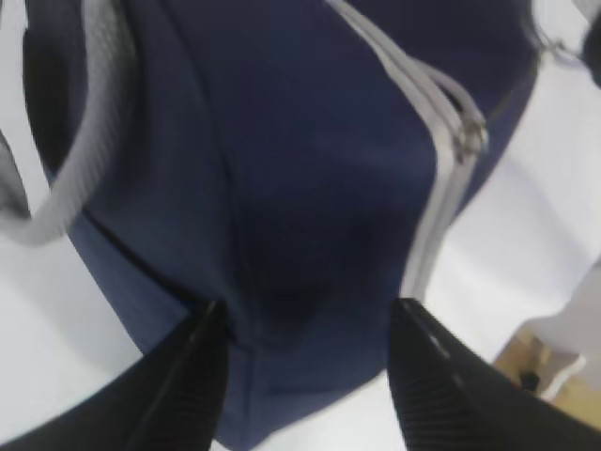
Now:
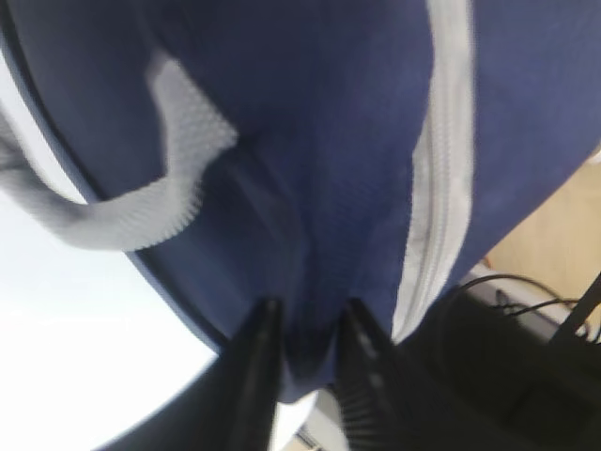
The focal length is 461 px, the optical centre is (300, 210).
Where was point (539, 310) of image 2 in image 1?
out of view
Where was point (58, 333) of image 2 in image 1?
out of view
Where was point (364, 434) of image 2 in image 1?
on the gripper
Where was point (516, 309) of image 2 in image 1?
out of view
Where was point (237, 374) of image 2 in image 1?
on the gripper
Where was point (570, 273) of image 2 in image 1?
out of view
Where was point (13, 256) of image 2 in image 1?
out of view
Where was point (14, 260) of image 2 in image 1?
out of view
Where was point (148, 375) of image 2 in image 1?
out of view
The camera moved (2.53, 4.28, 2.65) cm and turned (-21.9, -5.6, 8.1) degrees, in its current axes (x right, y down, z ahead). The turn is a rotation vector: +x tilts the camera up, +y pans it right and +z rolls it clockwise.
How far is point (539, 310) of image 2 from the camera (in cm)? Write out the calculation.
In image 1: out of view, so can't triangulate
Estimated depth ≈ 63.6 cm
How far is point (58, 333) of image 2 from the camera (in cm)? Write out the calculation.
In image 1: out of view, so can't triangulate
Estimated depth ≈ 28.7 cm
